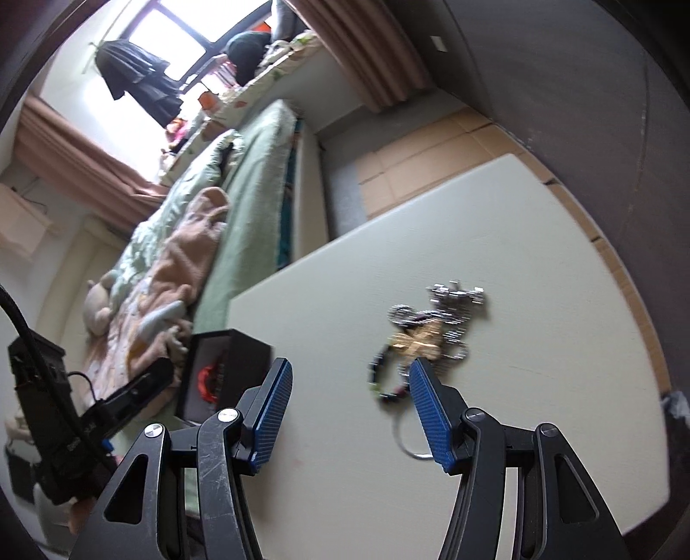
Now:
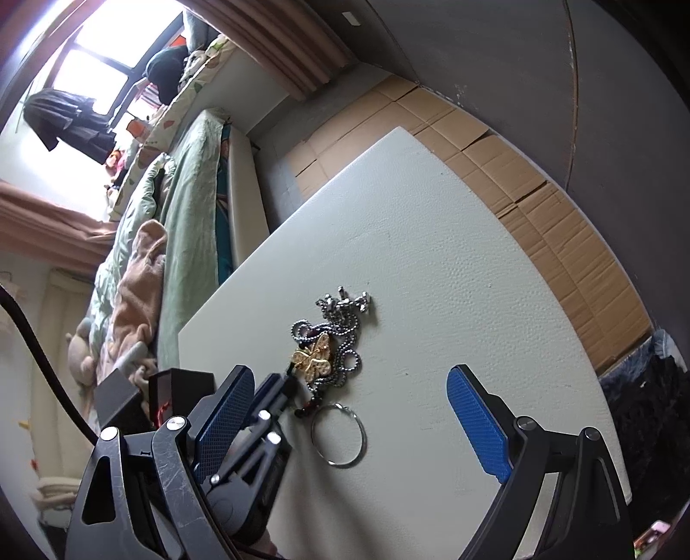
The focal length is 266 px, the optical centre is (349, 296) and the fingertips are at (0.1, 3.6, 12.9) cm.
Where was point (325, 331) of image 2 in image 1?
[436, 318]
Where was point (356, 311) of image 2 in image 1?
[469, 304]
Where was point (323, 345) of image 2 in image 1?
[434, 330]
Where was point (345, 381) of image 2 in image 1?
[447, 369]
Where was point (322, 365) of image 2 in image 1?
[429, 349]
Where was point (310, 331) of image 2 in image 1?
[416, 316]
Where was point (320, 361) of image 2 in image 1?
[427, 345]
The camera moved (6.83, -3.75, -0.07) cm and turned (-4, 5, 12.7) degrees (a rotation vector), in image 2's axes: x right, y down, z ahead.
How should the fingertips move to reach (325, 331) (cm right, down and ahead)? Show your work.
Same point in image 1: (436, 318)
Lens distortion: small
Without the rotation = (436, 318) rotated by (4, -5, -12.7) degrees = (412, 283)
Parallax in x = 412 - 325 = 87 px
Pixels from centre = 412 - 349 = 63 px
Depth = (focal length · move right - pixels from centre · move ahead) / parallax = (266 · 6.83 - 63 · (-0.07)) / 87 = (1816.78 - (-4.41)) / 87 = 1821.19 / 87 = 20.9 cm
Right of the camera = (x - centre x) · depth / focal length = (325 - 349) · 20.9 / 266 = -1.9 cm
Down from the camera = (y - centre y) · depth / focal length = (331 - 296) · 20.9 / 266 = 2.8 cm
Offset = (right, down, depth) - fingertips = (-1.9, 2.8, 20.9) - (0.1, 3.6, 12.9) = (-2.0, -0.8, 8.0) cm
Would the fingertips close on that exact spot? no
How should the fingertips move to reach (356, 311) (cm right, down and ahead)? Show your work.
Same point in image 1: (469, 304)
Lens distortion: too large to triangulate
Depth ≈ 19.9 cm
Right of the camera = (x - centre x) · depth / focal length = (356 - 349) · 19.9 / 266 = 0.5 cm
Down from the camera = (y - centre y) · depth / focal length = (311 - 296) · 19.9 / 266 = 1.1 cm
Offset = (right, down, depth) - fingertips = (0.5, 1.1, 19.9) - (0.1, 3.6, 12.9) = (0.4, -2.5, 7.0) cm
Would the fingertips close on that exact spot? no
